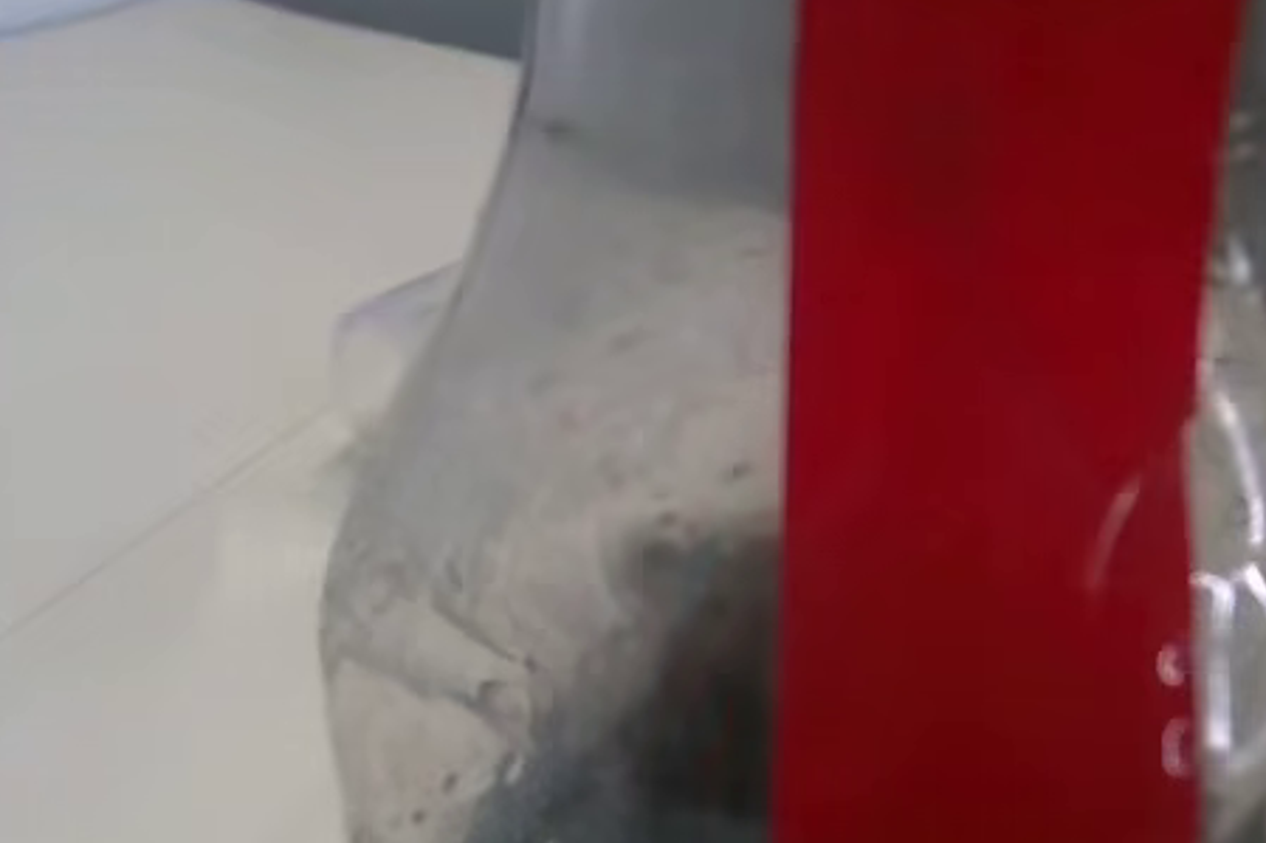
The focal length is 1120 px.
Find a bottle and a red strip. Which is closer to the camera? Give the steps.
Bottle: at (559, 554), depth: about 15.8 cm
Red strip: at (1019, 23), depth: about 7.5 cm
Comparison: 7.5 < 15.8
Closer: red strip
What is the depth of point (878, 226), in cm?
7.7
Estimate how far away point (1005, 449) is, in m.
0.074
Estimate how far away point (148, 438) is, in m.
0.324
